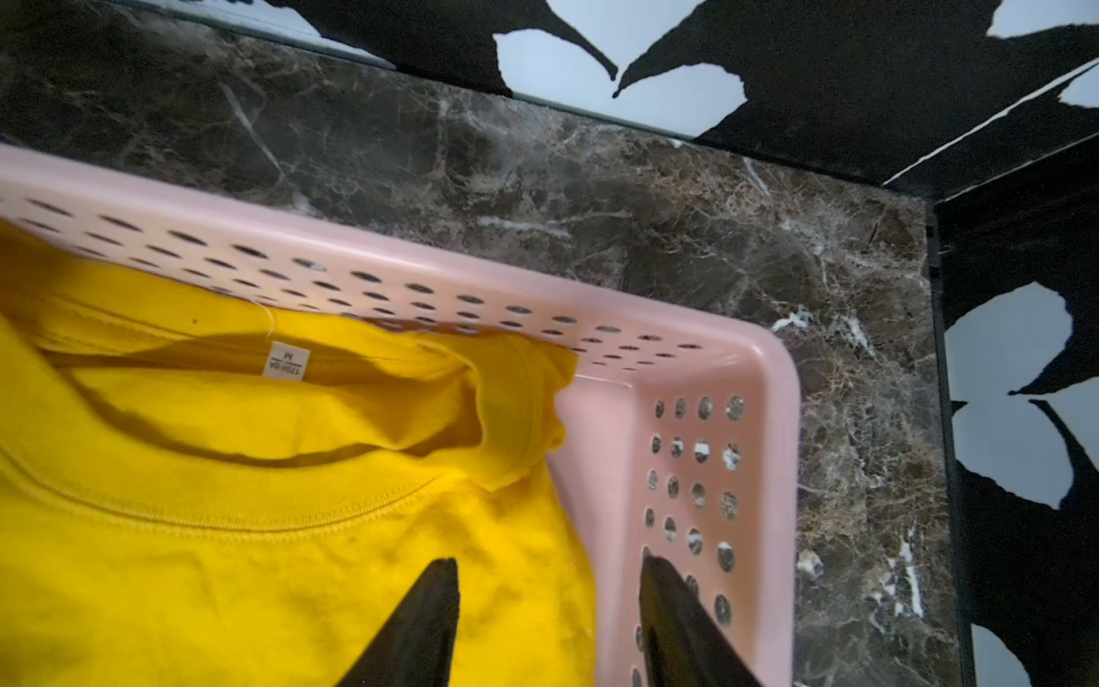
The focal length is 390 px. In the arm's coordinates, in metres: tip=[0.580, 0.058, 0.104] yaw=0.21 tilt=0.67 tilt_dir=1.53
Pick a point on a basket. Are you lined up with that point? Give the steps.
Basket: pixel (673, 468)
Going straight down, the gripper lands at: (517, 519)
Gap right in the picture ≈ 0.060 m
Gap up in the picture ≈ 0.018 m
Picture right, in the arm's axes = (cos(yaw), sin(yaw)) = (cos(0.21), sin(0.21)) = (0.978, 0.208)
Picture up, in the arm's axes = (-sin(yaw), cos(yaw)) = (-0.208, 0.978)
Move = gap right × picture right + gap up × picture up = 0.060 × (0.978, 0.208) + 0.018 × (-0.208, 0.978) = (0.055, 0.030) m
Goal = tip + move = (0.580, 0.058) + (0.055, 0.030) = (0.635, 0.088) m
Distance to move = √(0.055² + 0.030²) = 0.063 m
Lined up (within 0.02 m)? 0.063 ≥ 0.02, so no
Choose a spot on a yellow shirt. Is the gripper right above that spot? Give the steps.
Yellow shirt: pixel (230, 513)
Going straight down, the gripper lands at: (517, 519)
Gap right in the picture ≈ -0.104 m
Gap up in the picture ≈ 0.004 m
Picture right, in the arm's axes = (cos(yaw), sin(yaw)) = (cos(0.21), sin(0.21)) = (0.978, 0.208)
Picture up, in the arm's axes = (-sin(yaw), cos(yaw)) = (-0.208, 0.978)
Move = gap right × picture right + gap up × picture up = -0.104 × (0.978, 0.208) + 0.004 × (-0.208, 0.978) = (-0.103, -0.018) m
Goal = tip + move = (0.580, 0.058) + (-0.103, -0.018) = (0.477, 0.040) m
Distance to move = √((-0.103)² + (-0.018)²) = 0.105 m
Lined up (within 0.02 m)? 0.105 ≥ 0.02, so no
